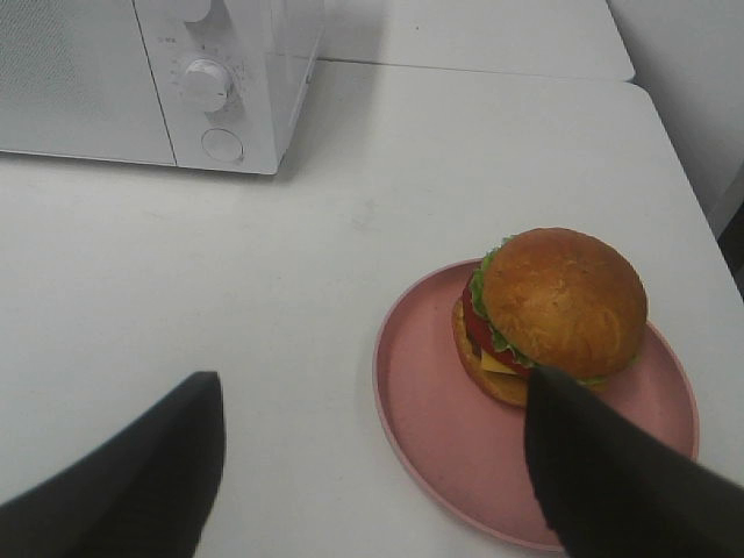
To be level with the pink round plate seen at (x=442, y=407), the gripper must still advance 22.0cm.
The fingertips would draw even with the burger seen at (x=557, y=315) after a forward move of 19.5cm.
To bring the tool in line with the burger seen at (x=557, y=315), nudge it right.
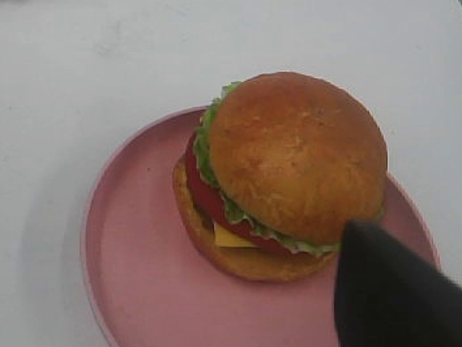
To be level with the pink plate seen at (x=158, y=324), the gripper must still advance 17.2cm.
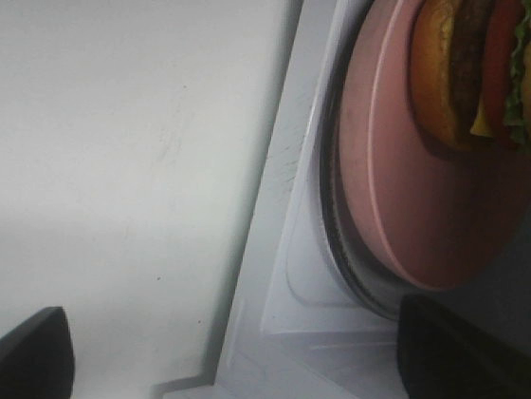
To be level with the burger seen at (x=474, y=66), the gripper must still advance 14.8cm.
